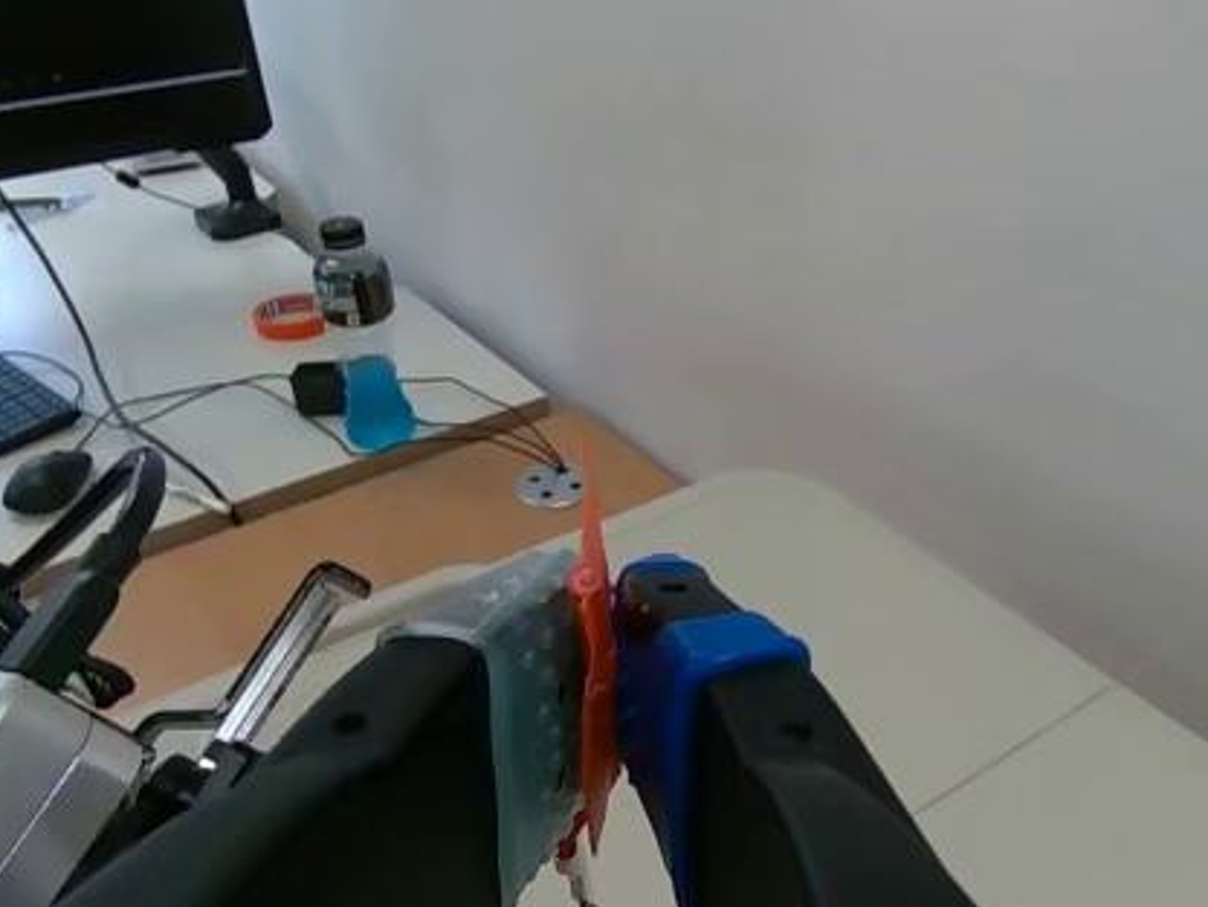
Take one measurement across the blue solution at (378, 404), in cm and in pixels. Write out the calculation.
Physical span ≈ 9.1 cm
Edge pixels: (376, 356), (380, 449)
Span in pixels = √((380 − 376)² + (449 − 356)²) = 93 px
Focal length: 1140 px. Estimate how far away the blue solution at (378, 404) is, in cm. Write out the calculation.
Distance = focal length × physical span ÷ span in pixels = 1140 × 9.1 ÷ 93 = 111.5 cm
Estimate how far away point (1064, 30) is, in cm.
60.6
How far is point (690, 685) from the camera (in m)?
0.102
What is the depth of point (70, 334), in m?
1.333
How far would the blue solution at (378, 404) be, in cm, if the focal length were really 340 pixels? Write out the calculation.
Distance = focal length × physical span ÷ span in pixels = 340 × 9.1 ÷ 93 = 33.3 cm
